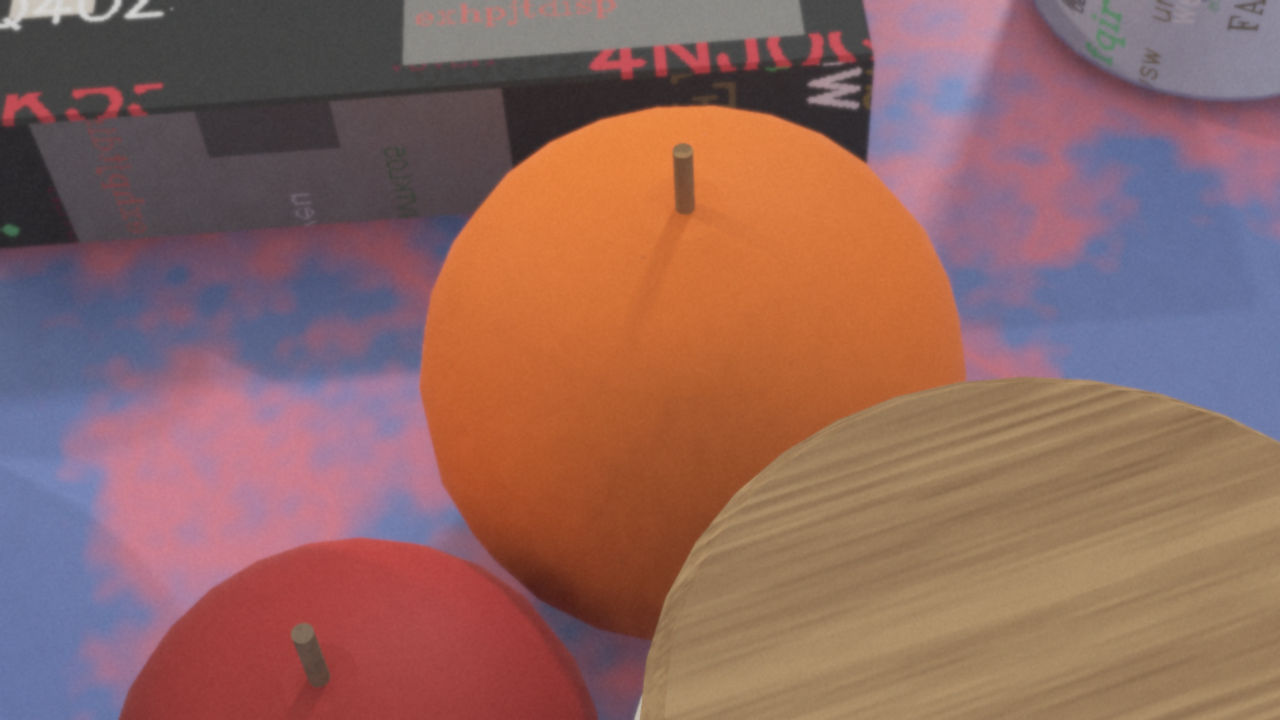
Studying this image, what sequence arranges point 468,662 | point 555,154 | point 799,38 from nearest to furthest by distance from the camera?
point 468,662
point 555,154
point 799,38

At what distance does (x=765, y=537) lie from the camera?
14.9 cm

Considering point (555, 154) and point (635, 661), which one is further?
point (635, 661)

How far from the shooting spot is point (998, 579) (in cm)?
14.6

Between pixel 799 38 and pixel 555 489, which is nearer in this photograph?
pixel 555 489

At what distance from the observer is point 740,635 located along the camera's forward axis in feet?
0.473

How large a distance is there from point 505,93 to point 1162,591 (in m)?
0.182

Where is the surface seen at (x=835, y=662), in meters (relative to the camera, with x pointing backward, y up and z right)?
(-0.142, -0.023, 0.015)

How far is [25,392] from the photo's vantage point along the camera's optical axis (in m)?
0.308

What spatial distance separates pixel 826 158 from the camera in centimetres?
24.6

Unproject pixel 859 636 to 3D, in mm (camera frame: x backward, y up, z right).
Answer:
(-144, -21, 17)

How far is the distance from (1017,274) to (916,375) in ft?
0.275

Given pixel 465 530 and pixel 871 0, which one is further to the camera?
pixel 871 0

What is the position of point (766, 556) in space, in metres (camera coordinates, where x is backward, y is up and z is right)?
(-0.148, -0.016, 0.010)

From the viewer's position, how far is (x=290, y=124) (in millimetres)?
307

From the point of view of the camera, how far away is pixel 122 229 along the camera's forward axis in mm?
325

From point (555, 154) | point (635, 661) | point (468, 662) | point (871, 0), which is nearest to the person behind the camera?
point (468, 662)

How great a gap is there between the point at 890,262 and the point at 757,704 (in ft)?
0.351

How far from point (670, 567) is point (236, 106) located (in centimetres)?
11.9

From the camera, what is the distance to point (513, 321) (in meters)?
0.233

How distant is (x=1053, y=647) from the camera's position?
0.467 ft

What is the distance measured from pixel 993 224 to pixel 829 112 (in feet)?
0.115

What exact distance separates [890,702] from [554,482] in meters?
0.097
